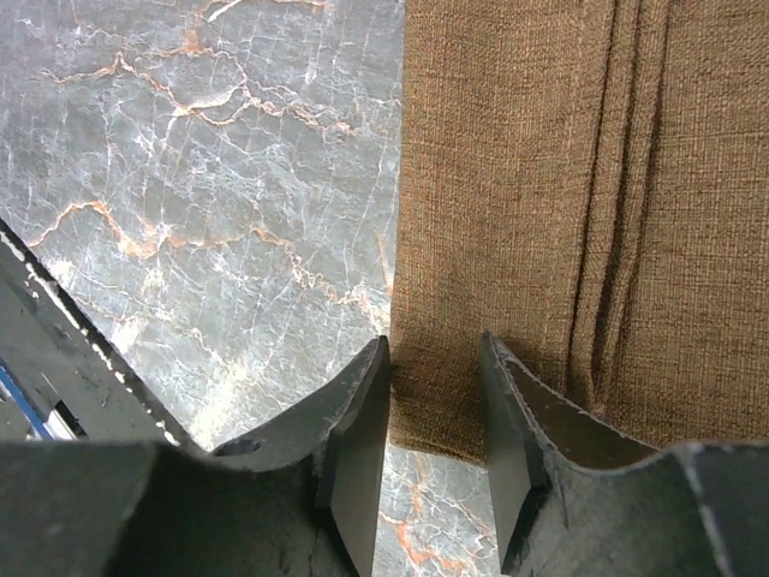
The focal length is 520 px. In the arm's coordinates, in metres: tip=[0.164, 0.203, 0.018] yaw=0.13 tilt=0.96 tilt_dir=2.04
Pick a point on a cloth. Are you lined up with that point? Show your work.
Cloth: at (674, 216)
Where the gripper would land if lowered vertically: (447, 345)
Gap right in the image ≈ 0.062 m
Gap up in the image ≈ 0.036 m
Image right, in the arm's axes = (cos(yaw), sin(yaw)) = (cos(0.13), sin(0.13)) = (0.992, 0.130)
Image up, in the arm's axes = (-sin(yaw), cos(yaw)) = (-0.130, 0.992)
Move = gap right · image right + gap up · image up = 0.062 · (0.992, 0.130) + 0.036 · (-0.130, 0.992) = (0.057, 0.044) m
New position = tip + move = (0.164, 0.203) + (0.057, 0.044) = (0.221, 0.247) m
Length of the move = √(0.057² + 0.044²) = 0.072 m
Lined up (within 0.02 m)? 0.072 ≥ 0.02, so no
